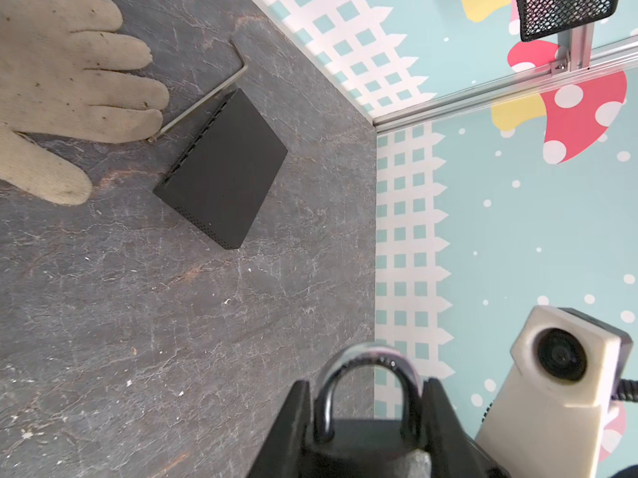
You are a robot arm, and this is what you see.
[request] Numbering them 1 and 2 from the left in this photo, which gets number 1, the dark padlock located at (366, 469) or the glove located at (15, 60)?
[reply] The glove.
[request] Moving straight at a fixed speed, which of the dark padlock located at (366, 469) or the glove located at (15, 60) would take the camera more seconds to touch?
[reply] The glove.
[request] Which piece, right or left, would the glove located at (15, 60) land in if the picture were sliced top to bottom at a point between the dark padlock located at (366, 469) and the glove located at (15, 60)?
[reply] Left.
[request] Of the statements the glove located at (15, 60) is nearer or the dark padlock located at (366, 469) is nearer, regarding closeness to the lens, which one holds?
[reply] The dark padlock is nearer.
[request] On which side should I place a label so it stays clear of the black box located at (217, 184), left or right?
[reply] Right.
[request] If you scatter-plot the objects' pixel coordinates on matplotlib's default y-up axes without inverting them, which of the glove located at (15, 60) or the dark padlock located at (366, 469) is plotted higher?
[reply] The dark padlock.
